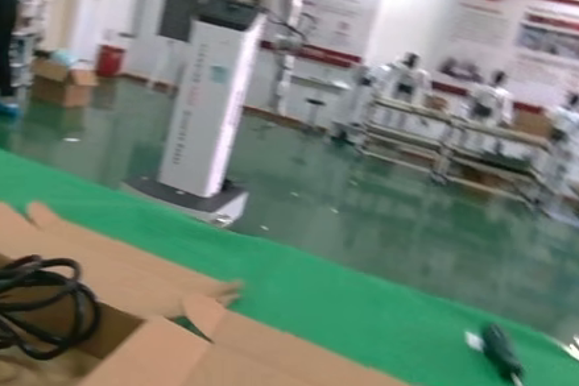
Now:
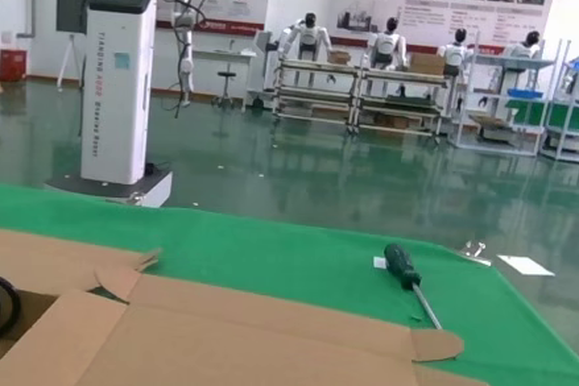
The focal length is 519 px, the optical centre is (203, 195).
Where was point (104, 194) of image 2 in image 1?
[179, 203]
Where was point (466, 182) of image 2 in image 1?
[553, 256]
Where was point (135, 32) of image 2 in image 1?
[236, 48]
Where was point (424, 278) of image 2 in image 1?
[527, 371]
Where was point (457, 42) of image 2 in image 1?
[568, 106]
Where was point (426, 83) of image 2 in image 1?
[527, 144]
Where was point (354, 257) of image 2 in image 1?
[446, 330]
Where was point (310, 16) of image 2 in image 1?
[412, 57]
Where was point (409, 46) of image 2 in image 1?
[514, 103]
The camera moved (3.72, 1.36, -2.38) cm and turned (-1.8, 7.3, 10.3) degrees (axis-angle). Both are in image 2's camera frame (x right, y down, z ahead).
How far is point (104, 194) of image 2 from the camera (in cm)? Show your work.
In image 1: (179, 203)
Lens distortion: small
Corrected for the turn = (179, 203) rotated by (1.8, -7.3, -10.3) degrees = (113, 197)
Parallax in x = 113 - 104 = 9 px, too small to triangulate
Depth by eye ~ 246.5 cm
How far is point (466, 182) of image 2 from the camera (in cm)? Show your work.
In image 1: (553, 256)
Lens distortion: small
Corrected for the turn = (553, 256) rotated by (1.8, -7.3, -10.3) degrees = (467, 183)
Parallax in x = 467 - 466 = 1 px, too small to triangulate
Depth by eye ~ 455.7 cm
